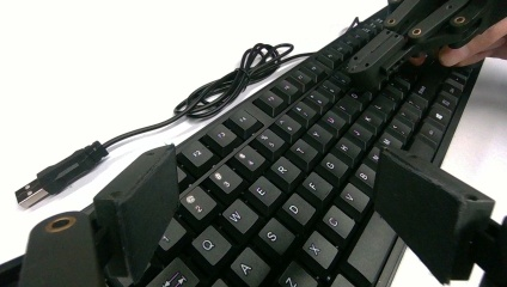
Would you say the USB plug near 62,173 is wider than 3.1 centimeters?
=> Nope.
